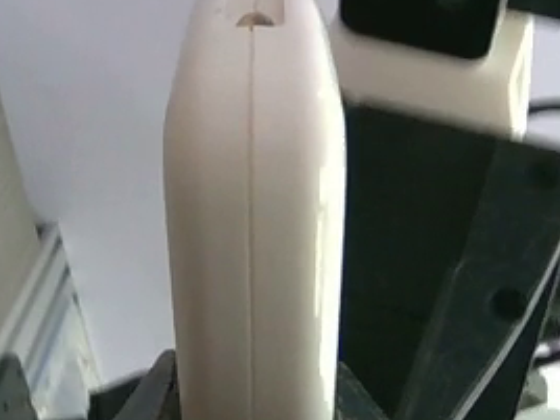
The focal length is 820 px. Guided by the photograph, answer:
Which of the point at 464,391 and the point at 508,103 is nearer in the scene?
the point at 464,391

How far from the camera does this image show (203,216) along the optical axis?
7.6 cm

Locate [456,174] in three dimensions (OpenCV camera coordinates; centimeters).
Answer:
(4.3, -0.8, 20.4)

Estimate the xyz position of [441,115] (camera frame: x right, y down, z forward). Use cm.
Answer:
(4.3, -2.5, 22.1)

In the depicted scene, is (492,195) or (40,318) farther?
(40,318)

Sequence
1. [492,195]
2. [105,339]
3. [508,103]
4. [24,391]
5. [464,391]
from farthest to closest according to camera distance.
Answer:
[105,339], [24,391], [508,103], [492,195], [464,391]

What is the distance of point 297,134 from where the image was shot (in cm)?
7.5

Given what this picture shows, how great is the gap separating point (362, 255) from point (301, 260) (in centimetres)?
13.2

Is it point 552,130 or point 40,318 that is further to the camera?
point 552,130

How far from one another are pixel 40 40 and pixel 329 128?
0.639 meters

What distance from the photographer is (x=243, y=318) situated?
81mm

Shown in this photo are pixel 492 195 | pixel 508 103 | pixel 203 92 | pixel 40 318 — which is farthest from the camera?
pixel 40 318

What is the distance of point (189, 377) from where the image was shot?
3.35 inches

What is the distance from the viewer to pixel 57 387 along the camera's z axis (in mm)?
656

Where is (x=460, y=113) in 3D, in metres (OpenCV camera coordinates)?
(0.048, -0.025, 0.220)

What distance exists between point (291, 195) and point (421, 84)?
15.4cm

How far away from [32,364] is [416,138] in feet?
1.560

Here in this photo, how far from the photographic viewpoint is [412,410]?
16.5 cm

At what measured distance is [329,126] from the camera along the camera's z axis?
0.077 meters

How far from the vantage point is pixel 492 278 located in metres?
0.183

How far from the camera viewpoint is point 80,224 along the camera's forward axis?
73.5 centimetres

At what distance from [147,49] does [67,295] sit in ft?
0.763

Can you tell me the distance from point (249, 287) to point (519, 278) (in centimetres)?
11.8
